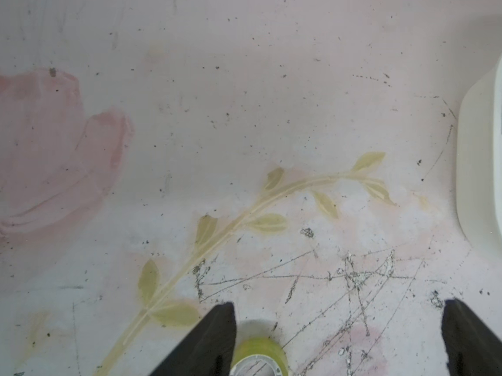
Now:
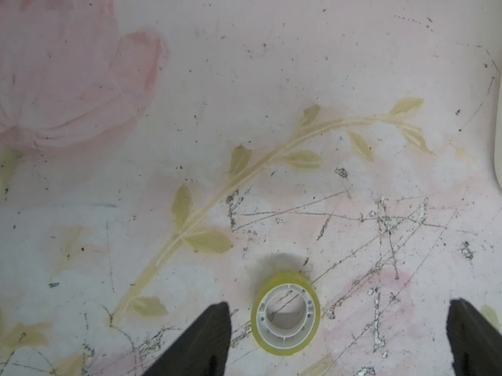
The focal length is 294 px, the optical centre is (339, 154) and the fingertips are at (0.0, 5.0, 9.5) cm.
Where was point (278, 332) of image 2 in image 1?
out of view
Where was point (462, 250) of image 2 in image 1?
[431, 299]
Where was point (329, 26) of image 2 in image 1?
[290, 90]
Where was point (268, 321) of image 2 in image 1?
out of view
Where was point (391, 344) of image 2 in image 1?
out of view
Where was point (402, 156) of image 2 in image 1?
[366, 210]
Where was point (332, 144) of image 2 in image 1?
[297, 205]
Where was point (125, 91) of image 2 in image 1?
[91, 172]
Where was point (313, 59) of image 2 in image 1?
[275, 124]
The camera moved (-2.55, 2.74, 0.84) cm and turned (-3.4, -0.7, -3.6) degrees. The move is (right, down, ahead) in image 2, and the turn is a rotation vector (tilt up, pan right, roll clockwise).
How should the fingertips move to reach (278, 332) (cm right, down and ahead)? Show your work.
In image 1: out of view, so can't triangulate
Estimated depth ≈ 18.3 cm
Right of the camera ≈ -3.8 cm
Down from the camera ≈ 10.4 cm
From the fingertips = (right, down, depth) − fingertips = (-3.8, 10.4, 18.3) − (0.0, 5.0, 9.5) = (-3.8, 5.4, 8.8) cm
Between the fingers? no
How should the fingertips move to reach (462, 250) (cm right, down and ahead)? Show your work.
In image 1: (431, 299)
Lens distortion: small
With the camera's turn undone = (431, 299) rotated by (3.4, 0.7, 3.6) degrees = (424, 284)
Shift in x = 424 − 462 = -38 px
Pixels from centre = 424 − 339 = 85 px
Depth = (focal length × move right − pixels from centre × move ahead) / shift = (294 × (-2.55) − 85 × 0.84) / (-38) = (-749.7 − 71.4) / (-38) = -821.1 / (-38) = 21.6 cm
Right of the camera ≈ 9.1 cm
Down from the camera ≈ 6.6 cm
From the fingertips = (right, down, depth) − fingertips = (9.1, 6.6, 21.6) − (0.0, 5.0, 9.5) = (9.1, 1.6, 12.1) cm
Between the fingers? no
